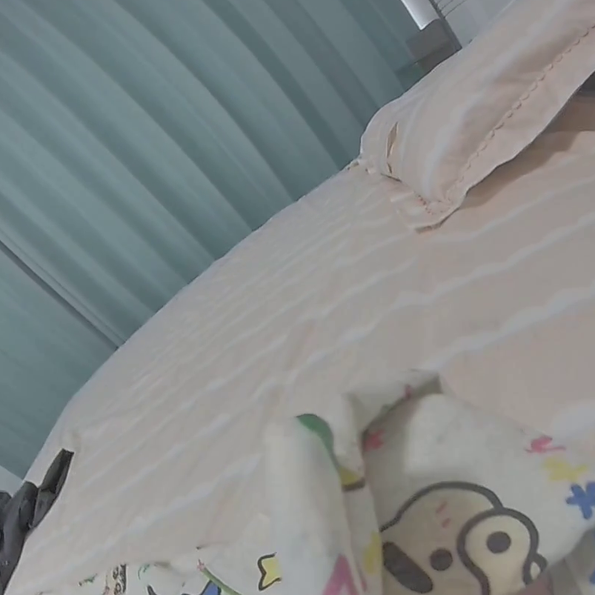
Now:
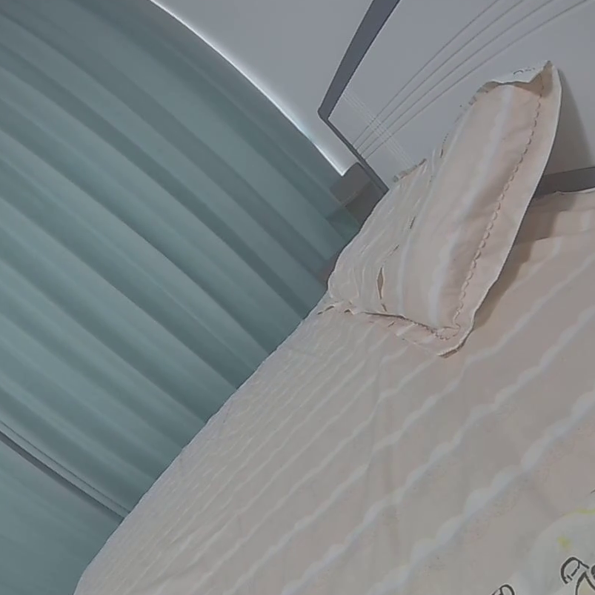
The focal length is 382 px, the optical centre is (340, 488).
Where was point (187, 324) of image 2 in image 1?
[215, 157]
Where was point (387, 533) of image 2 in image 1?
[262, 413]
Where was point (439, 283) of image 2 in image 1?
[440, 147]
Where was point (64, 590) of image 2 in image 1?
[57, 413]
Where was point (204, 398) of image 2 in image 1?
[220, 237]
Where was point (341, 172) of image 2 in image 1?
[421, 25]
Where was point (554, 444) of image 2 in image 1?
[458, 357]
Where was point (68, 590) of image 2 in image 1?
[60, 413]
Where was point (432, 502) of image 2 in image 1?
[311, 391]
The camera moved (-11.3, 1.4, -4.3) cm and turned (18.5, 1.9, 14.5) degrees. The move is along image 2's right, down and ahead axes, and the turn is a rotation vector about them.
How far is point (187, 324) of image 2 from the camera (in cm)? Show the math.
In image 1: (215, 157)
Lens distortion: too large to triangulate
Depth by eye ≈ 140.0 cm
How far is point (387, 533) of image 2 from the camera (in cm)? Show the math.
In image 1: (262, 413)
Lens distortion: small
Without the rotation = (262, 413) rotated by (-18.5, -1.9, -14.5) degrees = (248, 560)
Shift in x = 248 - 387 = -139 px
Pixels from centre = 248 - 340 = -92 px
Depth = (focal length · move right - pixels from centre · move ahead) / shift = (382 · (-11.3) - (-92) · (-4.3)) / (-139) = (-4316.6 - 395.6) / (-139) = -4712.2 / (-139) = 33.9 cm
